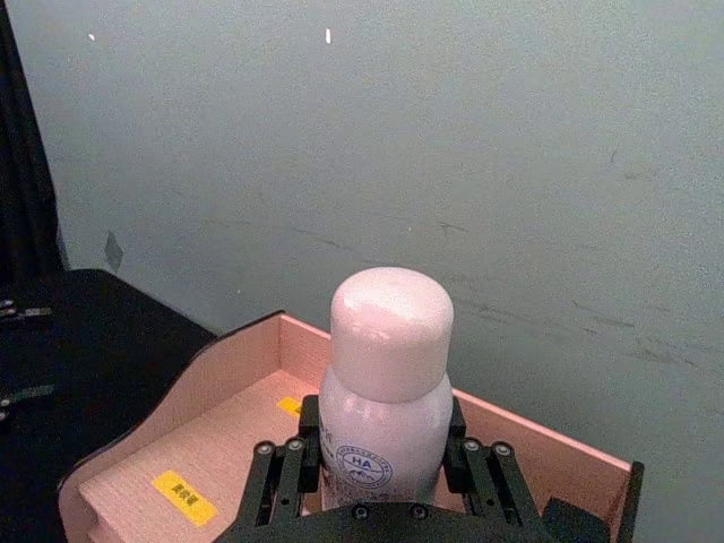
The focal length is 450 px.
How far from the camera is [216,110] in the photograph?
494 mm

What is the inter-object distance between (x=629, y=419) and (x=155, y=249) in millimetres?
625

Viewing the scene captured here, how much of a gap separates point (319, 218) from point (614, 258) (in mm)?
261

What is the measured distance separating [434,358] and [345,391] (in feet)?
0.091

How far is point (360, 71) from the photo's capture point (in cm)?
36.7

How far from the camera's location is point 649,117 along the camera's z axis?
0.257 meters

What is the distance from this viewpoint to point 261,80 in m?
0.438

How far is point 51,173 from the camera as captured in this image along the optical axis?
83.5 centimetres

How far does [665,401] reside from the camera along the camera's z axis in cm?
29.3

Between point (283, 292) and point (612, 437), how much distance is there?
1.124 feet

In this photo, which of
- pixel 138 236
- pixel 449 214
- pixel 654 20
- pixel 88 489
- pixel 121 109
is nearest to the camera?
pixel 654 20

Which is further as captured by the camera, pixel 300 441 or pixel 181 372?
pixel 181 372

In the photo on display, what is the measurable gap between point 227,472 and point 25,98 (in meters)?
0.837

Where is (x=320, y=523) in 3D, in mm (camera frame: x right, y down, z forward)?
(-9, 57, 100)

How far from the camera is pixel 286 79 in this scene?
41.8 centimetres

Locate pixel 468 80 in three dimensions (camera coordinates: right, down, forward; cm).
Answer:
(7.8, -13.5, 31.4)

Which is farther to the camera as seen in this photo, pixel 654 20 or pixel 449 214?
pixel 449 214

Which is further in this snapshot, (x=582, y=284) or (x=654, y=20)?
(x=582, y=284)

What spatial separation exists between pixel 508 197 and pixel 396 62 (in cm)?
13.6

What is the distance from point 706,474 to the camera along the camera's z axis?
0.291 meters

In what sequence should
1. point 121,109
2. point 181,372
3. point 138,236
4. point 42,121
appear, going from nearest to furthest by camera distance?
point 181,372, point 121,109, point 138,236, point 42,121

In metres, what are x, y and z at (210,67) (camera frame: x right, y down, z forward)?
(-0.160, -0.221, 0.479)

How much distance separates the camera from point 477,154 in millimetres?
326
